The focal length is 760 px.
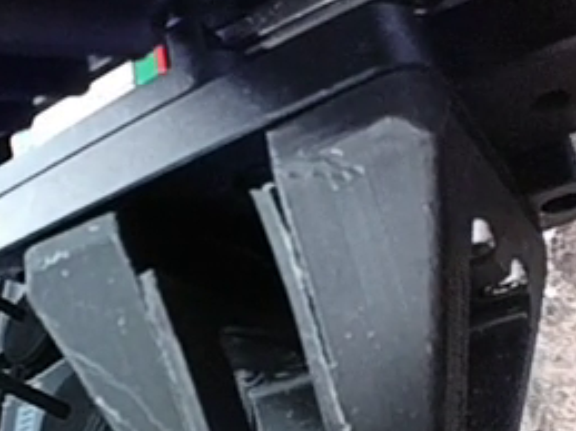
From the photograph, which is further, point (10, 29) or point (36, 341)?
point (36, 341)

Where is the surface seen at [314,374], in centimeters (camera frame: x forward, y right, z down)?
(8.2, 0.3, 1.7)

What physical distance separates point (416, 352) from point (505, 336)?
0.135 feet

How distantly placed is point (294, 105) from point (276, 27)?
15mm

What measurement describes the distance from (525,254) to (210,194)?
4.9 cm

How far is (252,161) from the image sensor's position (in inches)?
3.55

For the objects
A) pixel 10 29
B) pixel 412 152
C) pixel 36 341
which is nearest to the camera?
pixel 10 29

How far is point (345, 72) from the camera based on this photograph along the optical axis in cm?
8.1

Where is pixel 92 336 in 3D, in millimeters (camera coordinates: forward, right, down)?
(93, -25, 15)

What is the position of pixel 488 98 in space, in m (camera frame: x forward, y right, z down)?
(0.100, 0.027, -0.016)

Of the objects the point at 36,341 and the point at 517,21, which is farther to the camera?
the point at 36,341

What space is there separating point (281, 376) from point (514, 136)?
5.7 cm

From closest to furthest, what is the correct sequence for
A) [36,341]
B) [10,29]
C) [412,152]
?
[10,29]
[412,152]
[36,341]

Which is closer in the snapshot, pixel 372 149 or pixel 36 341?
pixel 372 149

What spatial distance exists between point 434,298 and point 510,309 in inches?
1.64

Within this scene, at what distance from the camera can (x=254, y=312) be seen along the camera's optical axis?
112 millimetres

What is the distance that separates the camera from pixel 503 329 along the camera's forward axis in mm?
114

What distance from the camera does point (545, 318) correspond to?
45.7 cm

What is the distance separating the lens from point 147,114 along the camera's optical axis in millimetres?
94

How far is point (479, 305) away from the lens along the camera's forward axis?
0.373 ft

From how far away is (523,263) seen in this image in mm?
110

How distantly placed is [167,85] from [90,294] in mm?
28

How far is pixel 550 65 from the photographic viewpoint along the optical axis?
96 millimetres
